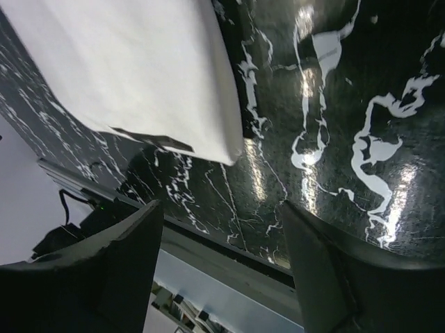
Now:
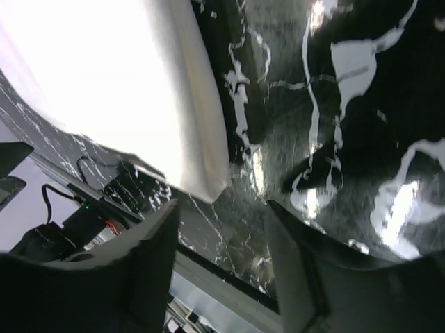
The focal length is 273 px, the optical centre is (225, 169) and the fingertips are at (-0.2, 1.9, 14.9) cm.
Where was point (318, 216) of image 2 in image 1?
[314, 171]
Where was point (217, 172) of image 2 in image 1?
[233, 140]
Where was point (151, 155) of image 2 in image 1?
[181, 133]
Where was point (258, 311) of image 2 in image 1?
[267, 287]
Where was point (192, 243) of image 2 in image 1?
[206, 226]
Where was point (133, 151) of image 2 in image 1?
[163, 133]
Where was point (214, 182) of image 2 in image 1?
[232, 147]
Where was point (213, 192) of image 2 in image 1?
[232, 155]
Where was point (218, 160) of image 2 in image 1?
[234, 128]
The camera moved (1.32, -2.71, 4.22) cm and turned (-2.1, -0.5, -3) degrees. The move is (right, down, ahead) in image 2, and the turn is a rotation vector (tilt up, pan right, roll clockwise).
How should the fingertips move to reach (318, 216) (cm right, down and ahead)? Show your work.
Match in image 1: (314, 171)
Lens distortion: small
With the camera's turn undone = (314, 171) rotated by (2.1, 0.5, 3) degrees = (317, 166)
Shift in y = 166 - 216 = -50 px
Pixels from centre = 166 - 169 = -3 px
Depth = (focal length * move down - pixels from centre * move ahead) / shift = (273 * (-2.71) - (-3) * 4.22) / (-50) = (-739.83 - (-12.66)) / (-50) = -727.17 / (-50) = 14.5 cm
Right of the camera = (x - centre x) * depth / focal length = (318 - 225) * 14.5 / 273 = 4.9 cm
Down from the camera = (y - centre y) * depth / focal length = (216 - 169) * 14.5 / 273 = 2.5 cm
Offset = (right, down, depth) - fingertips = (4.9, 2.5, 14.5) - (-0.2, 1.9, 14.9) = (5.1, 0.6, -0.4) cm
Between the fingers? no
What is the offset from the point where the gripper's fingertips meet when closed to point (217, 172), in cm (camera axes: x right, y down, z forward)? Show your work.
Match in image 1: (233, 140)
Lens distortion: small
With the camera's turn undone = (233, 140) rotated by (2.1, 0.5, 3) degrees = (237, 130)
Shift in y = 130 - 172 = -42 px
Pixels from centre = 130 - 169 = -39 px
Depth = (focal length * move down - pixels from centre * move ahead) / shift = (273 * (-2.71) - (-39) * 4.22) / (-42) = (-739.83 - (-164.58)) / (-42) = -575.25 / (-42) = 13.7 cm
Right of the camera = (x - centre x) * depth / focal length = (217 - 225) * 13.7 / 273 = -0.4 cm
Down from the camera = (y - centre y) * depth / focal length = (172 - 169) * 13.7 / 273 = 0.2 cm
Offset = (right, down, depth) - fingertips = (-0.4, 0.2, 13.7) - (-0.2, 1.9, 14.9) = (-0.2, -1.7, -1.2) cm
Between the fingers? no
